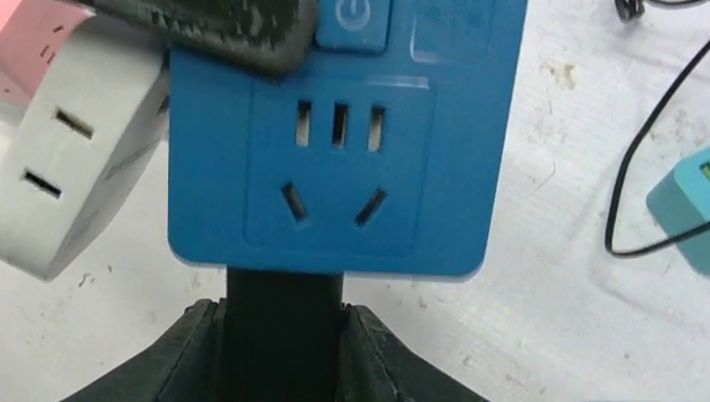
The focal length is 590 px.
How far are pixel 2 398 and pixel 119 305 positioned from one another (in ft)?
0.262

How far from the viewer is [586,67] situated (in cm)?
33.2

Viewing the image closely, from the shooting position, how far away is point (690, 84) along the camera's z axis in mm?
323

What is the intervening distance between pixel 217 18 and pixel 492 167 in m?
0.053

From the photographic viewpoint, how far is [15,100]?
0.316m

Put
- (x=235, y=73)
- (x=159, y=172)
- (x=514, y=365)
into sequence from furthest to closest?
(x=159, y=172)
(x=514, y=365)
(x=235, y=73)

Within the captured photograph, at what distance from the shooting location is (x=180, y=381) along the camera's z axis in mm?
90

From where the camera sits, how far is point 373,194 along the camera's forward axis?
0.345ft

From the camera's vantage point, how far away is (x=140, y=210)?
12.76 inches

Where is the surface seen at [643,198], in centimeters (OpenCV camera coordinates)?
(13.9, -0.1, 30.0)

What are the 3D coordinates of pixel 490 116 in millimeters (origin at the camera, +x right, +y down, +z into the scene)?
(23, -14, 104)

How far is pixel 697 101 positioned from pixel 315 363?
277mm

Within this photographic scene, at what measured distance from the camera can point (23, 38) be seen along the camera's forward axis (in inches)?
11.12

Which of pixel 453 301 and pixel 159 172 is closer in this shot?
pixel 453 301

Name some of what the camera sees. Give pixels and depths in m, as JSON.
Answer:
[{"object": "black plug", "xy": [280, 378], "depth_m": 0.125}]

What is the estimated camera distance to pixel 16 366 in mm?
294

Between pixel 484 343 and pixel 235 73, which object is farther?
pixel 484 343

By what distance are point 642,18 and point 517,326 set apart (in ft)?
0.616
